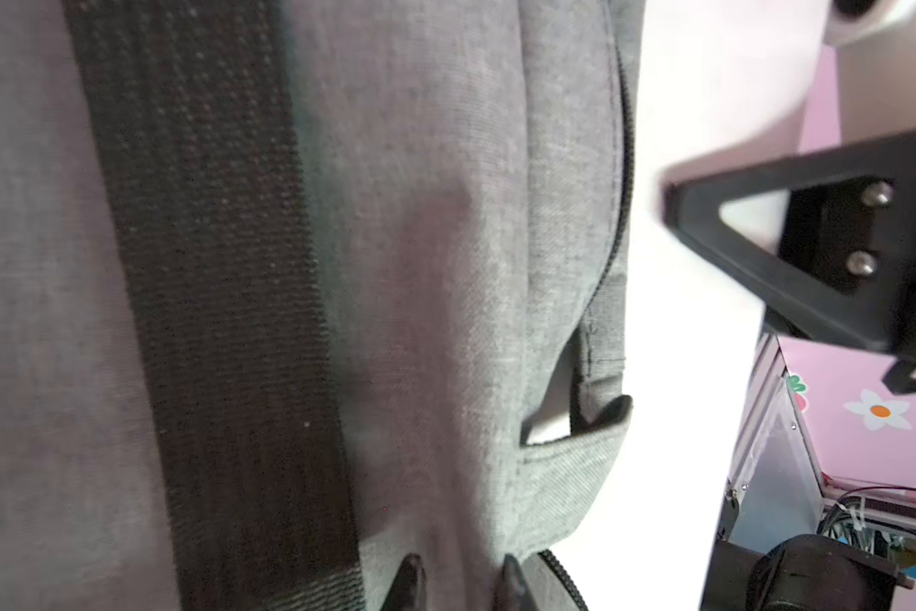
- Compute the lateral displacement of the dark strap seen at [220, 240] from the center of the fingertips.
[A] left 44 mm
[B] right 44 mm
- A
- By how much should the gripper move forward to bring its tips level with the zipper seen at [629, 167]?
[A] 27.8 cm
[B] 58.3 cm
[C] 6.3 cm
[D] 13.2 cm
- C
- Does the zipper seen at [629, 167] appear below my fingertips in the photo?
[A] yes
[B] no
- B
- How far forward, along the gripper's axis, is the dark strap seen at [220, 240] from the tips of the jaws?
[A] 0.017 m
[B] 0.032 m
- A
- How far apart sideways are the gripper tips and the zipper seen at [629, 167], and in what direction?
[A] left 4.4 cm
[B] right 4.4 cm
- B
